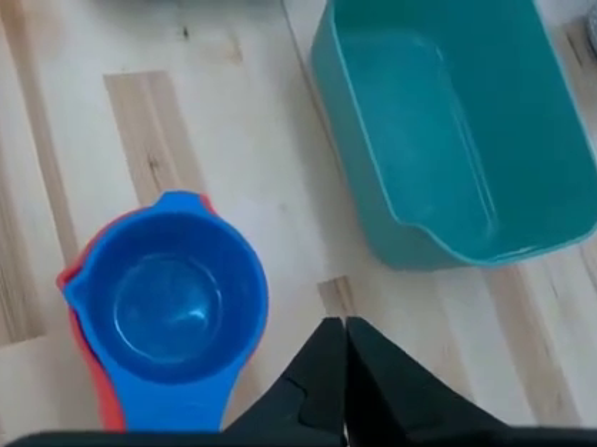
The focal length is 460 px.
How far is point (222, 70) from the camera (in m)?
0.300
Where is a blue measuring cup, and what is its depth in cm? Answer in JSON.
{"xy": [166, 294], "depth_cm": 23.6}
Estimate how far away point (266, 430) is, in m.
0.057
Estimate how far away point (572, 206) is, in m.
0.296
